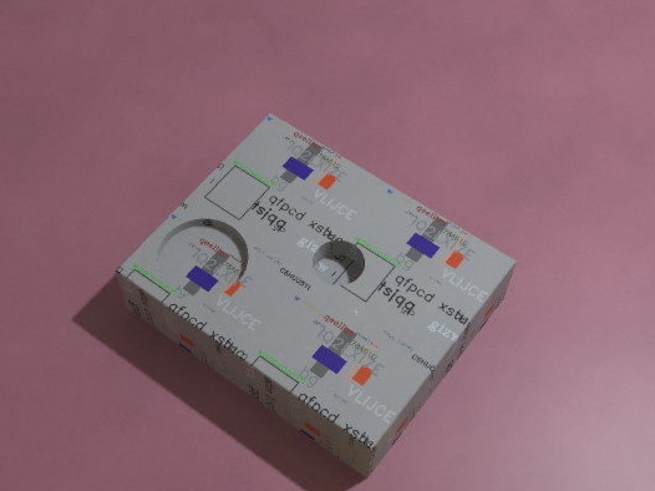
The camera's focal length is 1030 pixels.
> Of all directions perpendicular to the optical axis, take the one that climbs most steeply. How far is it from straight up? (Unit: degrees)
58
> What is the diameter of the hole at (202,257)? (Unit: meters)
0.037
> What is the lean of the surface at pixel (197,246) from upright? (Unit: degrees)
90
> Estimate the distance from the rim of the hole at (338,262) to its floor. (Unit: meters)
0.011
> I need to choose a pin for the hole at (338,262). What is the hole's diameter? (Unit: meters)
0.021
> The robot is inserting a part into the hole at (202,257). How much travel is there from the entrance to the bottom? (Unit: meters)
0.005
